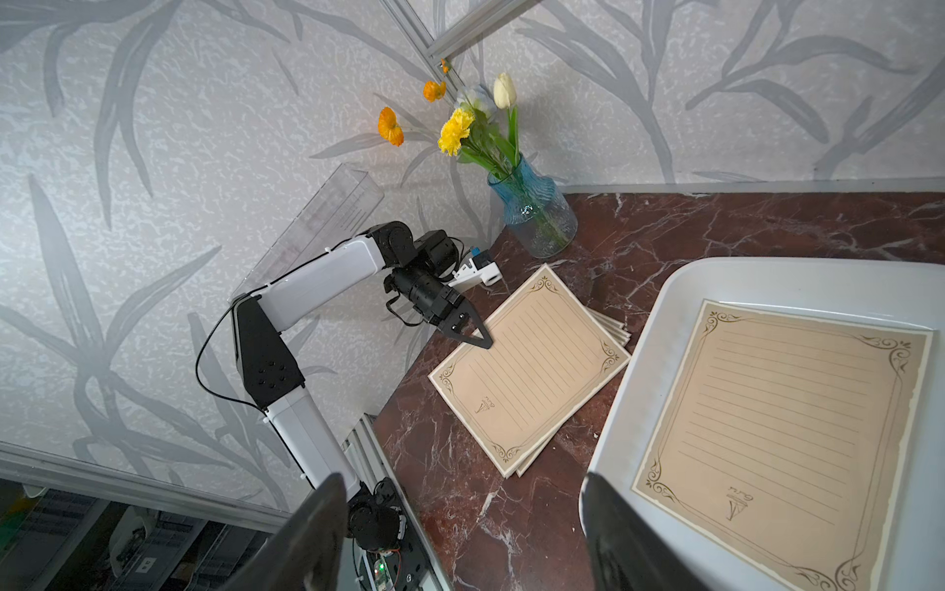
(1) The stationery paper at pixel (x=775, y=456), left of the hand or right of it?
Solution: right
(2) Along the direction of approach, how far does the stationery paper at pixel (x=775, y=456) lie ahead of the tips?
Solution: about 17.4 centimeters
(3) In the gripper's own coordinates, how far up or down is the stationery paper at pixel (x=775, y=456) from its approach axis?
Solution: 19.7 centimeters down
